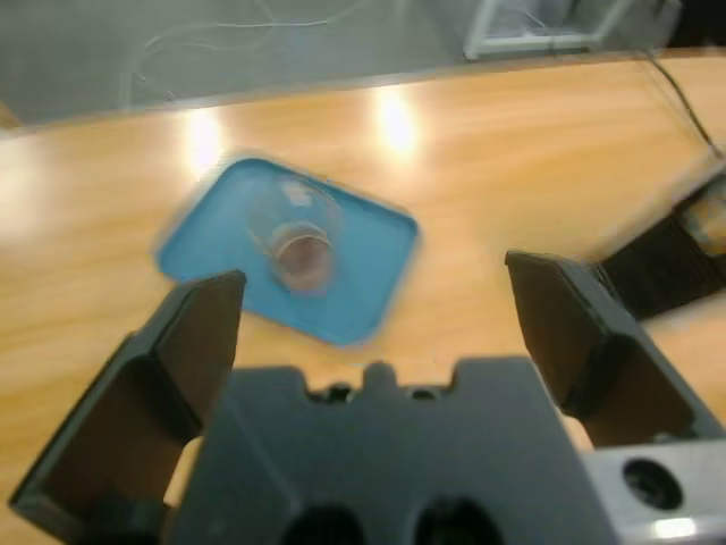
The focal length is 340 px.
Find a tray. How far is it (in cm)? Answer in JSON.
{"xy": [210, 243], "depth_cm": 34.8}
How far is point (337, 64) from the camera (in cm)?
156.2
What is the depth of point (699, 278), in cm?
25.3
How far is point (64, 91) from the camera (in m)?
1.416
